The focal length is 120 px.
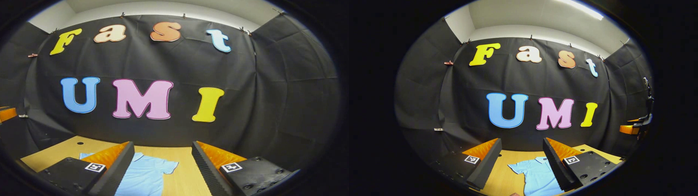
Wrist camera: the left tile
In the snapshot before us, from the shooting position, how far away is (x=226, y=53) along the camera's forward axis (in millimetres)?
744

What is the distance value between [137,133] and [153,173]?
348mm

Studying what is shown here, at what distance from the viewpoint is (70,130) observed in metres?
0.631

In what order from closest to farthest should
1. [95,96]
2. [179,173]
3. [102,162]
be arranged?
[102,162]
[179,173]
[95,96]

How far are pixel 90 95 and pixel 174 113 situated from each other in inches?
22.88

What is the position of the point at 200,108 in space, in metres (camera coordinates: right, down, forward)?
(0.174, 0.080, 0.774)

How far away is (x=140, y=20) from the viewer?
64.7cm

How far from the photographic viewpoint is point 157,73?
28.03 inches

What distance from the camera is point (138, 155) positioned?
59.5 centimetres

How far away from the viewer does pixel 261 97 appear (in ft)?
2.427

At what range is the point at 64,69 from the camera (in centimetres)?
51.6

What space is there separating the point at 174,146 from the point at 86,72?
33.55 inches

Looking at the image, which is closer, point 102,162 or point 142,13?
point 102,162

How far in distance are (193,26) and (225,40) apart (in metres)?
0.262

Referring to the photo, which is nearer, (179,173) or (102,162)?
(102,162)

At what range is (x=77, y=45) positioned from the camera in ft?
1.802

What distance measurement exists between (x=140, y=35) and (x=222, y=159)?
83.3cm

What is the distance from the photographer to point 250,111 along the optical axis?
2.643 ft

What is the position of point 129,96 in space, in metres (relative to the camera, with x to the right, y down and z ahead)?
(-0.281, -0.011, 0.699)

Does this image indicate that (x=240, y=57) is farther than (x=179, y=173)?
Yes

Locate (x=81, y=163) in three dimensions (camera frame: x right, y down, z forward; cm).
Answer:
(-7.1, 5.9, 5.7)

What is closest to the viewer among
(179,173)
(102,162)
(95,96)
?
(102,162)

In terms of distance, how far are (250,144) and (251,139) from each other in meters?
0.048
